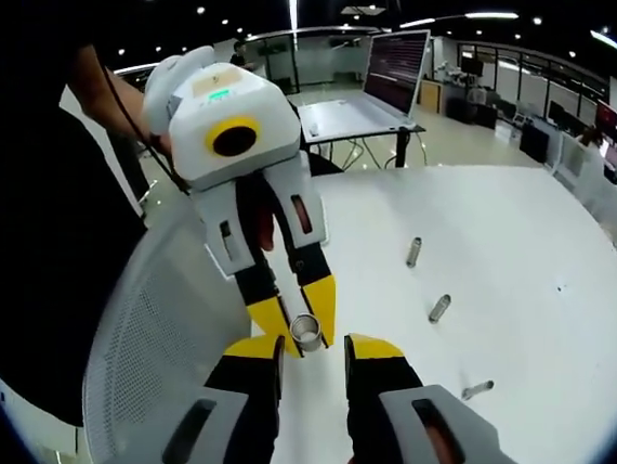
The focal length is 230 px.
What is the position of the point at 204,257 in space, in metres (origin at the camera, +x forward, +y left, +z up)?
(0.317, 0.156, -0.037)

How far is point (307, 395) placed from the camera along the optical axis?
0.22 m

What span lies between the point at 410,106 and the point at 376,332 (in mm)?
454

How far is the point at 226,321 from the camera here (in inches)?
12.30

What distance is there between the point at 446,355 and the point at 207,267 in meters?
0.36

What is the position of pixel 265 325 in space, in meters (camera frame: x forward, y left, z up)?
(0.131, 0.026, -0.057)

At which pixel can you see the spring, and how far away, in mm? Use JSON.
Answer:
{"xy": [305, 332], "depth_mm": 139}

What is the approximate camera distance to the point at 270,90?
8.9cm

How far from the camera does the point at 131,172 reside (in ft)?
6.35

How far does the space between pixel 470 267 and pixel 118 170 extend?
246.0 centimetres

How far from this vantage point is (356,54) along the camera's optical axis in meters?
4.33

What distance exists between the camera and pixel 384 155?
7.965 feet

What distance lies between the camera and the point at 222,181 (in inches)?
5.35

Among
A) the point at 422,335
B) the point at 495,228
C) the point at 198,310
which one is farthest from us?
the point at 495,228

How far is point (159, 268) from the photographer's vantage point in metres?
0.24

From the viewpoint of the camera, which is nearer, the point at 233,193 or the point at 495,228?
the point at 233,193

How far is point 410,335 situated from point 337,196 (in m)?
0.34

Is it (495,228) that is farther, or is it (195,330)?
(495,228)
